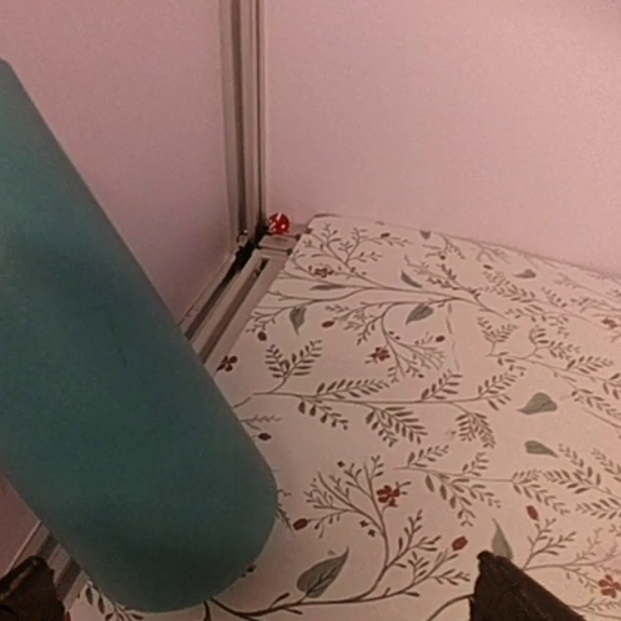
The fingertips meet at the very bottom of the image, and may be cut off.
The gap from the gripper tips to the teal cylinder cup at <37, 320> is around 10.0 centimetres.
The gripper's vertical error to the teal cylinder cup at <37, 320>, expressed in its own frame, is 3.1 centimetres up.
